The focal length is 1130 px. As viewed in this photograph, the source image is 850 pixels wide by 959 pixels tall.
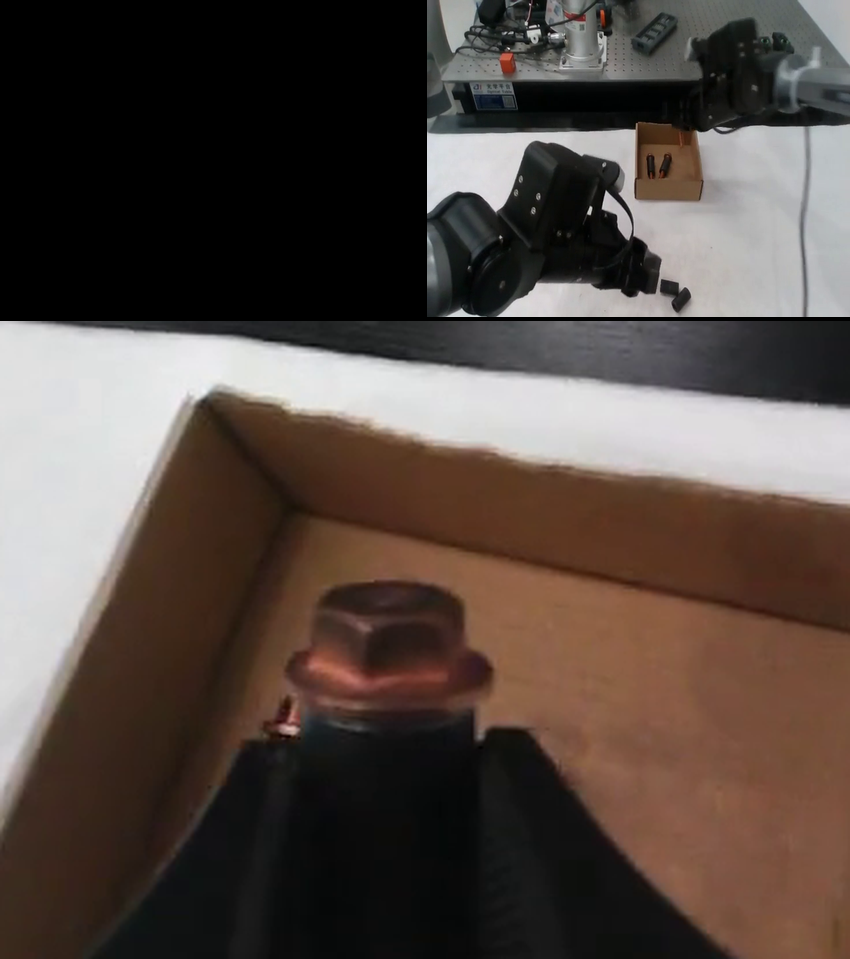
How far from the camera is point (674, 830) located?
0.213m

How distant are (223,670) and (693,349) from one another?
0.121m

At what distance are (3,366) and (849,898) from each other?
0.223 meters

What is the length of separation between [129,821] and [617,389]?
0.440ft

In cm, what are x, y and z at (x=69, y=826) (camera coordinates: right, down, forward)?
(-6.5, 3.4, 21.2)

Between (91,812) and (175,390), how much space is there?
103 mm

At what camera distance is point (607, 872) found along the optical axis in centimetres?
9.2

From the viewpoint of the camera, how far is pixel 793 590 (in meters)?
0.208

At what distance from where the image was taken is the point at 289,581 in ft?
0.798

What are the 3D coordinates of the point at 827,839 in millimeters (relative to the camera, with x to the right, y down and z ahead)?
(70, 34, 207)

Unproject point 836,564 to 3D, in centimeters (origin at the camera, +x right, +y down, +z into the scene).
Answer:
(7.0, -1.3, 19.6)

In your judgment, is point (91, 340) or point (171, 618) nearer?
point (171, 618)

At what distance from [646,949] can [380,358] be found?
195 millimetres

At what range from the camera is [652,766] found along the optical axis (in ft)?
0.710

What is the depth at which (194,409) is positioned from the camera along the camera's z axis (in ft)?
0.696

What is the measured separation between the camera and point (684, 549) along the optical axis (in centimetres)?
20.7

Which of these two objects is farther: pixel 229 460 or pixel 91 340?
pixel 91 340

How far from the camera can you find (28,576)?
257 mm

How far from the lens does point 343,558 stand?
9.55 inches

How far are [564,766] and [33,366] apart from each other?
0.537 ft
